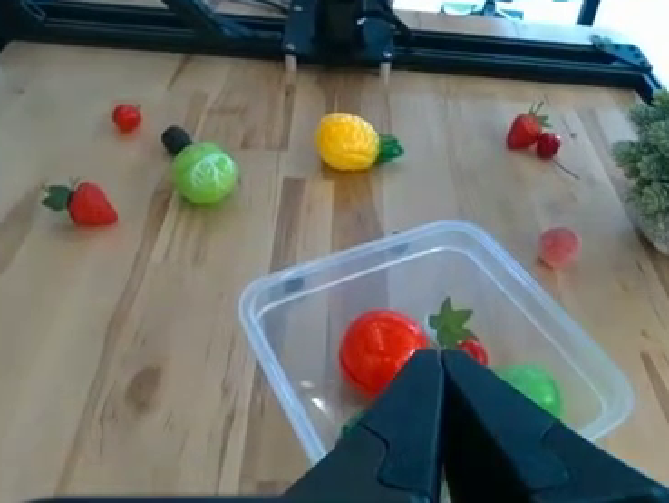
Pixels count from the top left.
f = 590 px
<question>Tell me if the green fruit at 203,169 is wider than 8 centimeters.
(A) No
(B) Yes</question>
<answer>A</answer>
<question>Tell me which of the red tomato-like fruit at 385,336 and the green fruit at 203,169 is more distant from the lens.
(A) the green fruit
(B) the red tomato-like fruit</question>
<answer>A</answer>
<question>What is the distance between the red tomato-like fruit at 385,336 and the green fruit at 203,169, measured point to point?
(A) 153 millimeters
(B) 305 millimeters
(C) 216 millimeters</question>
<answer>C</answer>
